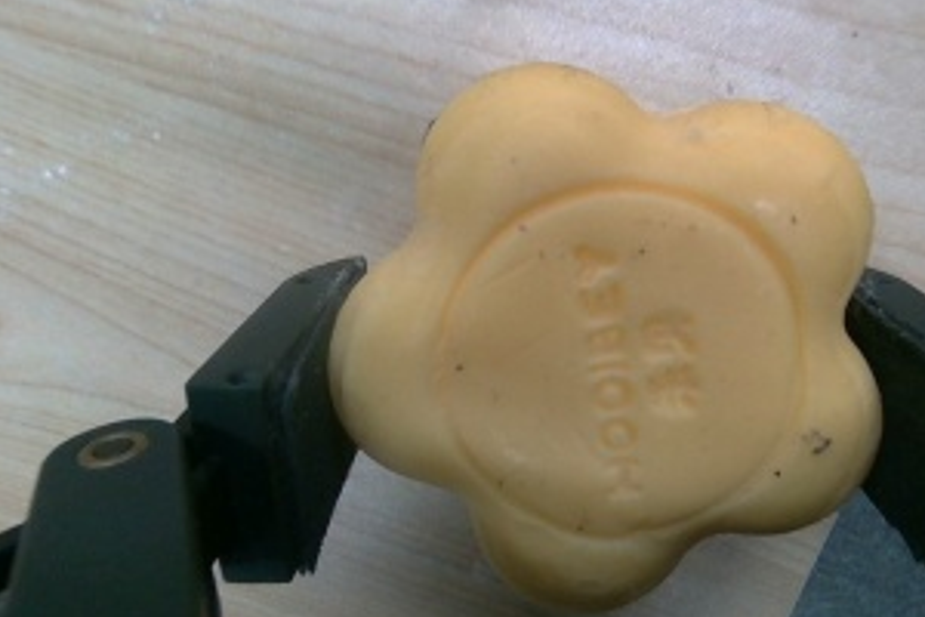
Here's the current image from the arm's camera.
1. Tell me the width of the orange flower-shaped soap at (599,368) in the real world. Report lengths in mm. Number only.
57
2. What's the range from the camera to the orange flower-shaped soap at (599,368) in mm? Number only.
66
